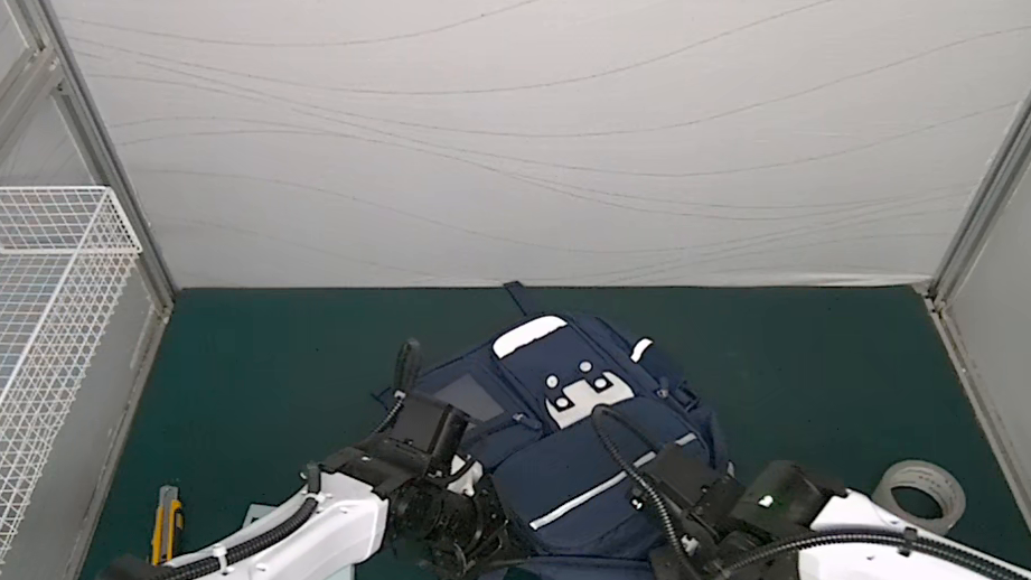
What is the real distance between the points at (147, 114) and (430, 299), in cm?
44.5
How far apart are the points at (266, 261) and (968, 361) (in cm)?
106.9
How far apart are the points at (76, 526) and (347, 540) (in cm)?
63.0
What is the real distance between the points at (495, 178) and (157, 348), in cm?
55.4
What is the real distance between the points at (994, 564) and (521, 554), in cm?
46.5
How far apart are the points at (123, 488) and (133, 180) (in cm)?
41.3
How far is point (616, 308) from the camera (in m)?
1.25
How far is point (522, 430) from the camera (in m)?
1.00
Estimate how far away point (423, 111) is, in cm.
104.5
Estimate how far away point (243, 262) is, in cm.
123.0
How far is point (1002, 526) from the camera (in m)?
1.00
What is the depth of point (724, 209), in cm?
116.2
